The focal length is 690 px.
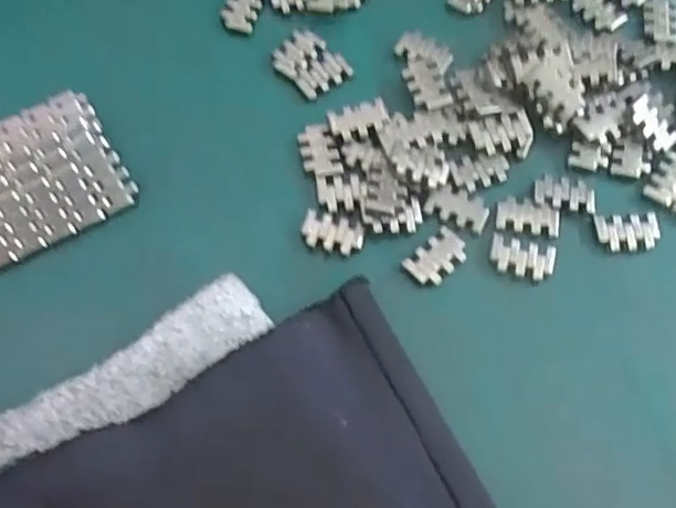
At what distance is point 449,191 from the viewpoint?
22.6 centimetres

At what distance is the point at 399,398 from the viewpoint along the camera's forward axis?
0.194 meters

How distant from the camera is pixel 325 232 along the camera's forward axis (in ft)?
0.721

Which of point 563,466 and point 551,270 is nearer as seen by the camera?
point 563,466

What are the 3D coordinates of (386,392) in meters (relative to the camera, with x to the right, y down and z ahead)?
(0.014, 0.039, 0.194)

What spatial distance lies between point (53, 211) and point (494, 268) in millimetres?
140

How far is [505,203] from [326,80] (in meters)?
0.077

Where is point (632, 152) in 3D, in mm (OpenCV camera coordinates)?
(100, -34, 233)

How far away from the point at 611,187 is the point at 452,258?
0.061 m

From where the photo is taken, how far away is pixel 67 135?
221 mm

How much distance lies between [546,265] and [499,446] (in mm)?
59

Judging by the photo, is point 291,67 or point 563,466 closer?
point 563,466

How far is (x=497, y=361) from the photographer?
0.674 feet

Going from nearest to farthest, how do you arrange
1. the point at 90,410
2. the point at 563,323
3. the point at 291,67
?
the point at 90,410, the point at 563,323, the point at 291,67

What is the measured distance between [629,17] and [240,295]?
6.98 inches

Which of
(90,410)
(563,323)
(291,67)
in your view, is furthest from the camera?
(291,67)

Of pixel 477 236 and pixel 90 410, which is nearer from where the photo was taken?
pixel 90 410

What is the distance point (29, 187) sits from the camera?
0.708ft

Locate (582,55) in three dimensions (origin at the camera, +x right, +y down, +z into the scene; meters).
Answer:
(0.086, -0.070, 0.241)

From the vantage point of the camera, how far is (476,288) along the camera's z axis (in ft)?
0.705

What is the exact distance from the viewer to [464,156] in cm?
23.1

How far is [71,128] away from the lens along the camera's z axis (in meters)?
0.222
